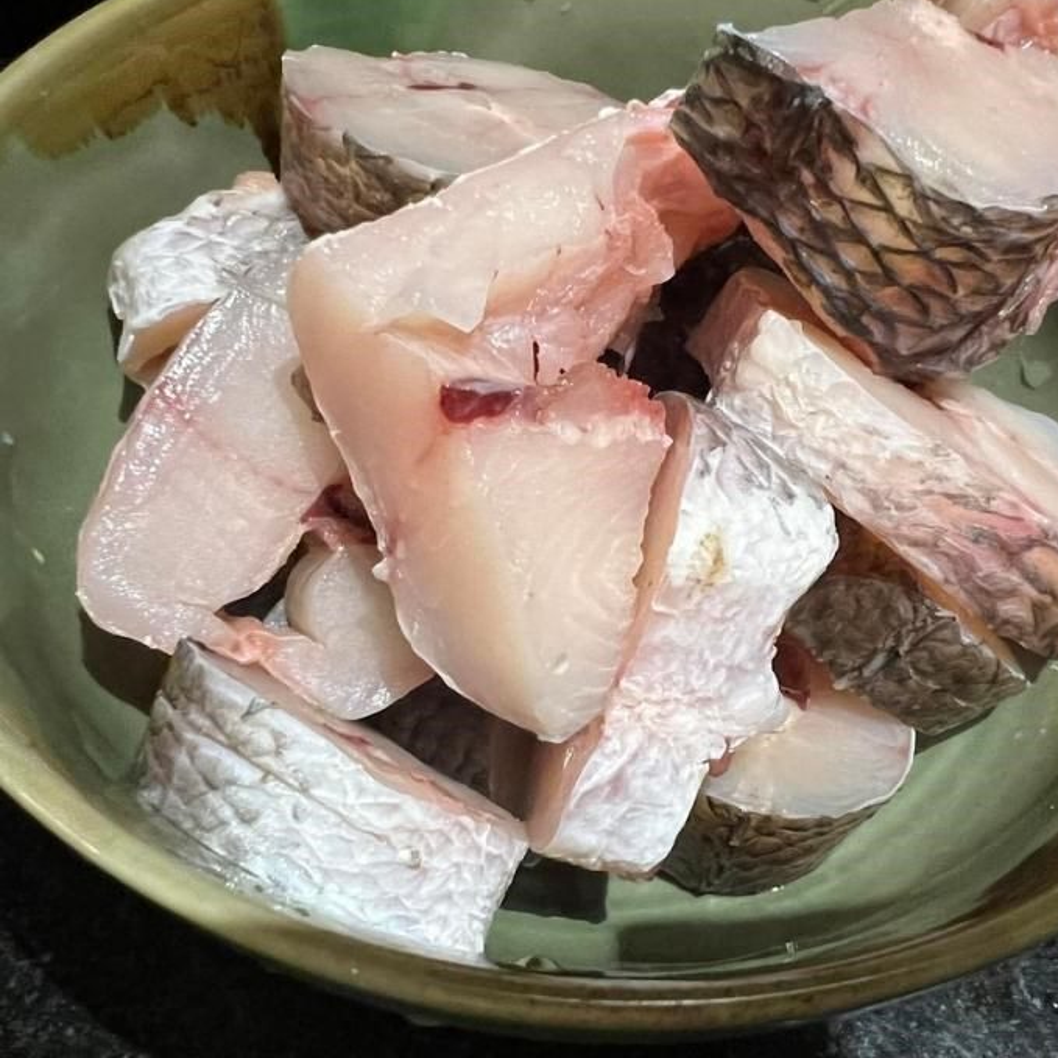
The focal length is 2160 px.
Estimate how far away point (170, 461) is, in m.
0.343
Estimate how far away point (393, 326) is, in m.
0.310
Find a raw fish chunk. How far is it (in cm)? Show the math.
Position in the image: (502, 410)
Endpoints: (497, 167), (507, 719)
Apparent size = √((507 − 497)² + (719 − 167)²) = 552 px
Real size ≈ 8.0 cm
Distance from the camera = focal length × real size ÷ apparent size = 2160 × 8.0 ÷ 552 = 31.3 cm
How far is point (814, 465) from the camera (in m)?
0.333
